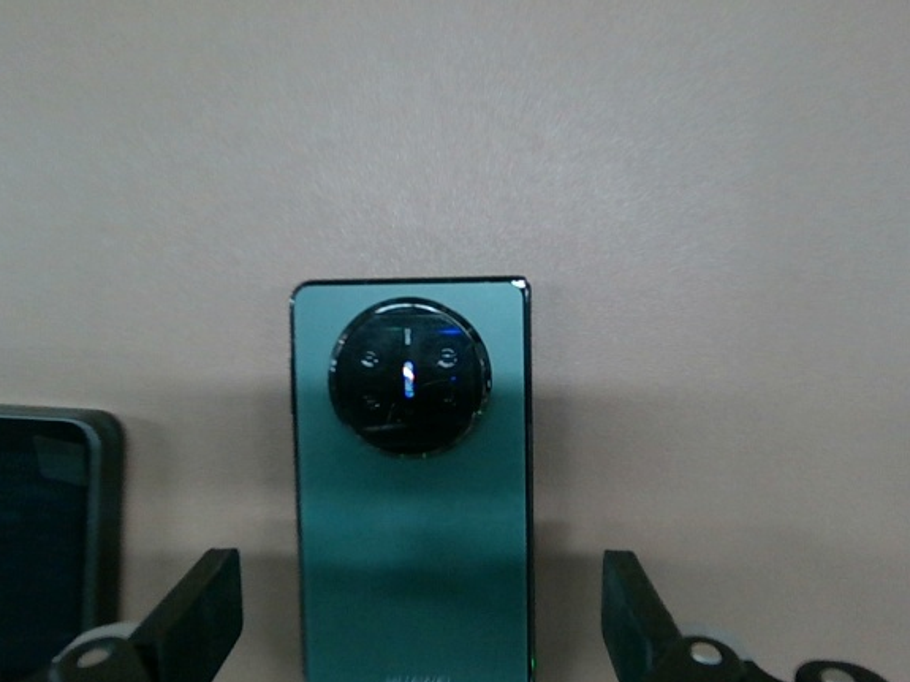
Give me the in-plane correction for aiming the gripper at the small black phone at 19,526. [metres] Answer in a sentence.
In its own frame, the gripper should go toward the small black phone at 19,526 by 0.120 m left and 0.004 m up.
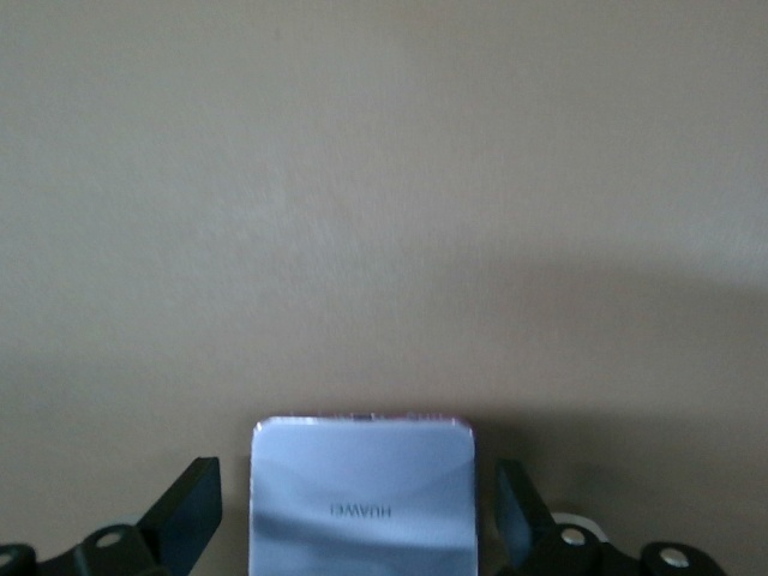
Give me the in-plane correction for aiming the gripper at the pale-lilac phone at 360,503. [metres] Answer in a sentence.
In its own frame, the gripper should go toward the pale-lilac phone at 360,503 by 0.002 m right and 0.003 m down.
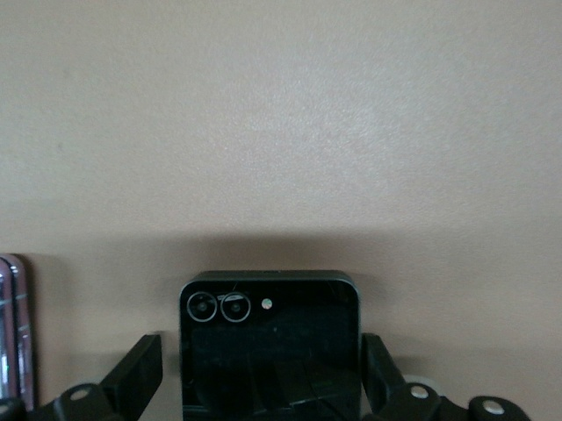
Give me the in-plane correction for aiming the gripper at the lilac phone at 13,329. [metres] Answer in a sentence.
In its own frame, the gripper should go toward the lilac phone at 13,329 by 0.102 m left and 0.017 m up.
